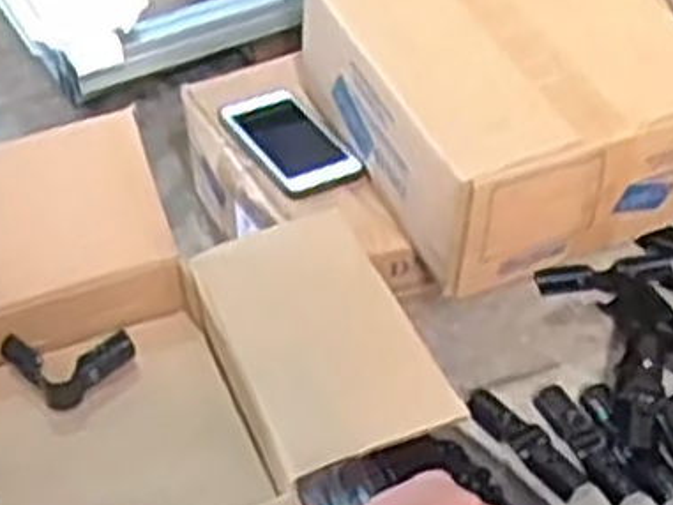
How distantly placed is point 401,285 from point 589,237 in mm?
166

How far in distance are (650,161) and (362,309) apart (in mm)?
277

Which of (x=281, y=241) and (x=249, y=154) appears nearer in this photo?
(x=281, y=241)

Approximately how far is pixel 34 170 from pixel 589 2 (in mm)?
512

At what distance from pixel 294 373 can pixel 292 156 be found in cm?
28.4

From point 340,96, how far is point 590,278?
0.293m

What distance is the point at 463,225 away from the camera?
1.008m

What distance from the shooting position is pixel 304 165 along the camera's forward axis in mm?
1154

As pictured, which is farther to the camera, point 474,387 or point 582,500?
point 474,387

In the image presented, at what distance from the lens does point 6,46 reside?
5.216 feet

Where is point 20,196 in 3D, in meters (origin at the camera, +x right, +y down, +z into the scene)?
(-0.269, -0.047, 1.064)

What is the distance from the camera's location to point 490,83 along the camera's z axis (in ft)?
3.440

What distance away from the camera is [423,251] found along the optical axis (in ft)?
3.563

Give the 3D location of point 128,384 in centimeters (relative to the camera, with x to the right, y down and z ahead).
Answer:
(-16.8, 10.6, 101.1)

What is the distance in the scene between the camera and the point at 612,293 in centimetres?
118.5

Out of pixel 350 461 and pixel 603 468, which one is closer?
pixel 350 461

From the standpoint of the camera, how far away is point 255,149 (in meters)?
1.166

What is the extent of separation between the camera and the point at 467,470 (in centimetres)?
95.7

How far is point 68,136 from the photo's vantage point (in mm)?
1080

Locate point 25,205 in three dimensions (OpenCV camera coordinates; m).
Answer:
(-0.265, -0.040, 1.064)

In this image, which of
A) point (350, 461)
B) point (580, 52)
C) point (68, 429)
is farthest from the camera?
point (580, 52)

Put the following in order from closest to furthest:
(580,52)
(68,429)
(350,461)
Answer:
(350,461) → (68,429) → (580,52)

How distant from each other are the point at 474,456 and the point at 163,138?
0.605m
